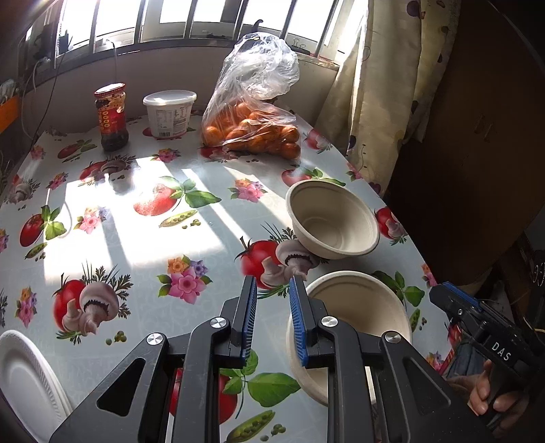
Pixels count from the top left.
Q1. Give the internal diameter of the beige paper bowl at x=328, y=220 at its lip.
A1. 4.8 in

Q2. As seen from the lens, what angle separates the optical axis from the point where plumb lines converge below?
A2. 44 deg

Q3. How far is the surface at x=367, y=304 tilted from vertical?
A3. 32 deg

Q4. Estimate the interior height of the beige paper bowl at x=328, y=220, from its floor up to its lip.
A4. 1.9 in

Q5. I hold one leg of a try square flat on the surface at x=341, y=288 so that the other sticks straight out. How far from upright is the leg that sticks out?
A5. 52 deg

